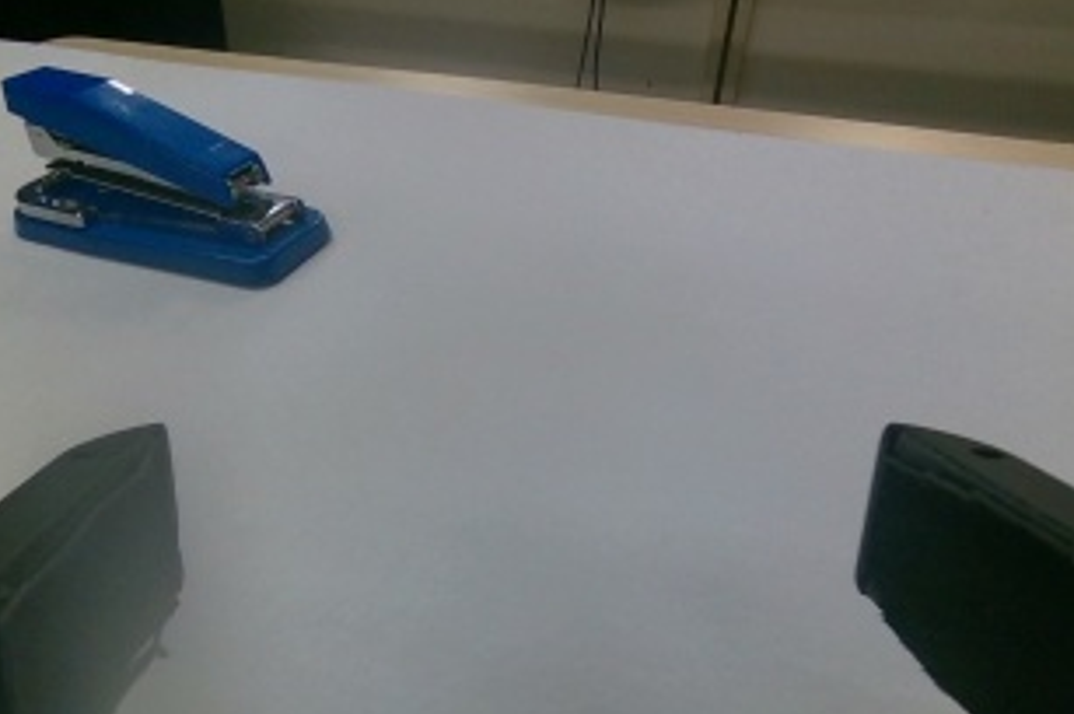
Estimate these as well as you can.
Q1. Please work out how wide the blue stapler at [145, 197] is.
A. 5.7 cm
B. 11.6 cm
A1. A

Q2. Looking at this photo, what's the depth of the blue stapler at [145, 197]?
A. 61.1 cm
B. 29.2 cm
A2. B

